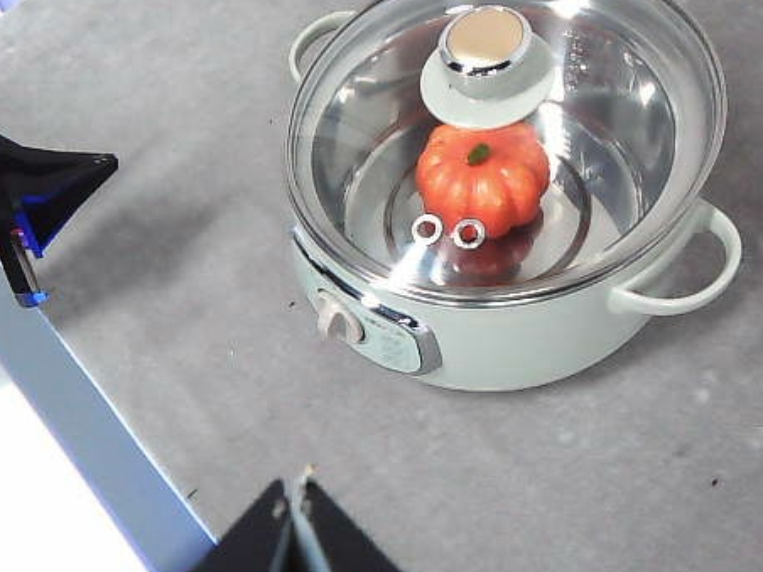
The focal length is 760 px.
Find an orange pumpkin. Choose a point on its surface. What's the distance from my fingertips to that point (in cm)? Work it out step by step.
Where the fingertips would meet: at (292, 498), depth: about 13.4 cm
Orange pumpkin: at (488, 176), depth: about 45.2 cm
Forward = object depth - fingertip depth = 45.2 - 13.4 = 31.8 cm
Right of the fingertips: about 11.6 cm
Down from the fingertips: about -13.0 cm
Distance = sqrt(forward^2 + right^2 + down^2) = sqrt(31.8^2 + 11.6^2 + (-13.0)^2) = 36.3 cm
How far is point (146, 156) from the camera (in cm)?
66.4
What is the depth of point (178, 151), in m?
0.659
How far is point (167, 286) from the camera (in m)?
0.601
